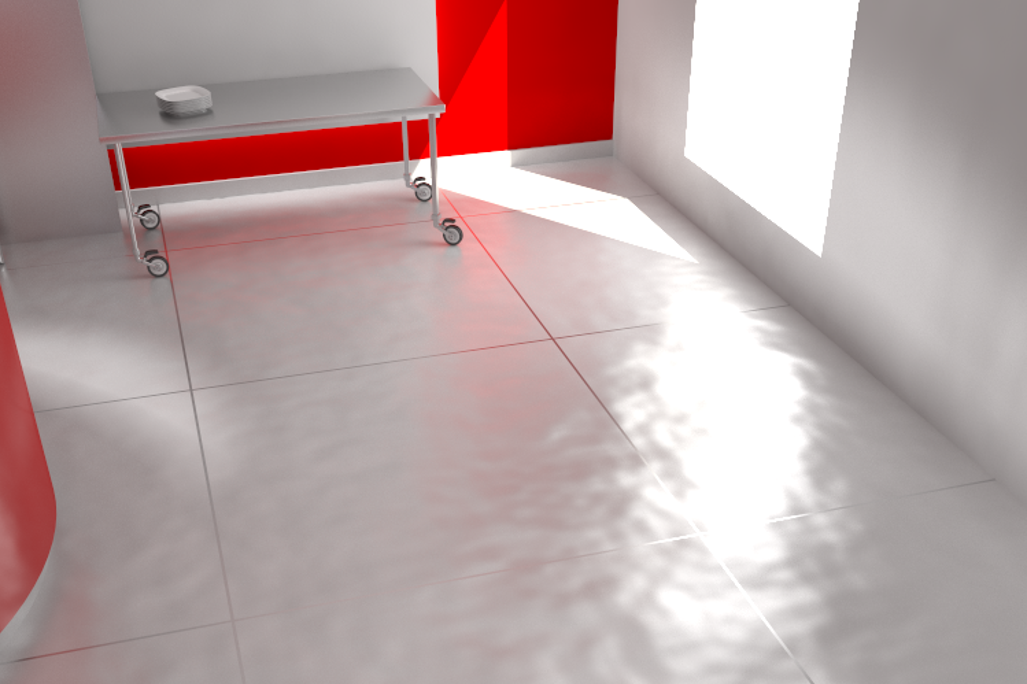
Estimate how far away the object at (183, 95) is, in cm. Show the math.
Edges: (155, 97), (211, 97)
Actual size ≈ 25.6 cm
Size in the image = 211 - 155 = 56 px
Focal length ≈ 1220 px
Depth = focal length × actual size / size in the image = 1220 × 25.6 / 56 = 557.7 cm
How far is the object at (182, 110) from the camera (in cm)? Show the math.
Edges: (160, 114), (210, 103)
Actual size ≈ 23.5 cm
Size in the image = √((210 - 160)² + (114 - 103)²) = 51 px
Depth = focal length × actual size / size in the image = 1220 × 23.5 / 51 = 562.2 cm
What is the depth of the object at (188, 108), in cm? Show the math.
Edges: (159, 110), (211, 107)
Actual size ≈ 24.1 cm
Size in the image = √((211 - 159)² + (110 - 107)²) = 52 px
Depth = focal length × actual size / size in the image = 1220 × 24.1 / 52 = 565.4 cm
